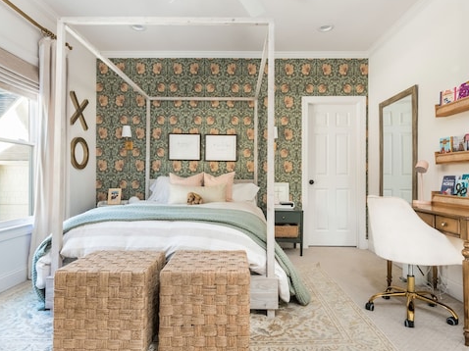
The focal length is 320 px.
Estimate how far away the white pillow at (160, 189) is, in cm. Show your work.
Edge pixels: (160, 176), (160, 203)
Real size ≈ 33.9 cm
Apparent size = 203 - 176 = 27 px
Depth = focal length × real size / apparent size = 320 × 33.9 / 27 = 401.8 cm
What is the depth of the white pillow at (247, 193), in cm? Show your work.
Edge pixels: (232, 191), (258, 191)
Real size ≈ 33.1 cm
Apparent size = 258 - 232 = 26 px
Depth = focal length × real size / apparent size = 320 × 33.1 / 26 = 407.4 cm
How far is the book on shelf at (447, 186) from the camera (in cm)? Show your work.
Edge pixels: (448, 175), (448, 194)
Real size ≈ 15.8 cm
Apparent size = 194 - 175 = 19 px
Depth = focal length × real size / apparent size = 320 × 15.8 / 19 = 266.1 cm
